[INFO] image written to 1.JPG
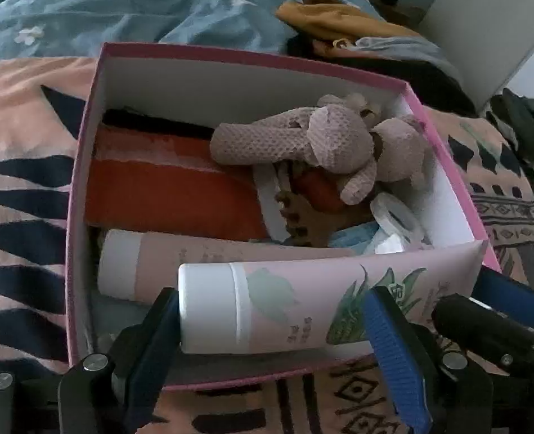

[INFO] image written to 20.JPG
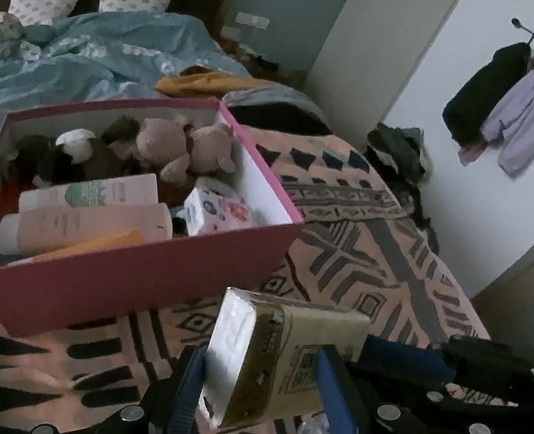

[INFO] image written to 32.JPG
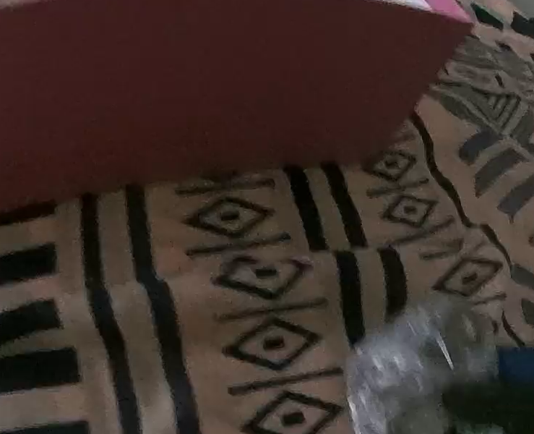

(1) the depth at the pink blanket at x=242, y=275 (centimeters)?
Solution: Approx. 17.1 centimetres
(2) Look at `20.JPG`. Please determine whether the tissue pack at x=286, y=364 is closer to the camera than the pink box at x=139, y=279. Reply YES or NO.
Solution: YES
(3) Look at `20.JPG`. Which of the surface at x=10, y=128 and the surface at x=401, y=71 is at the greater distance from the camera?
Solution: The surface at x=401, y=71
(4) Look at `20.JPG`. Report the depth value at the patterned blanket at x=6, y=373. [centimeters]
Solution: Approx. 17.0 centimetres
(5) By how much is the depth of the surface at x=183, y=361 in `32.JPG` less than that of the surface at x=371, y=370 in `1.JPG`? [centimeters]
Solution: 10.2 centimetres
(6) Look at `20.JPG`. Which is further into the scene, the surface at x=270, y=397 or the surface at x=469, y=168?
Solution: The surface at x=469, y=168
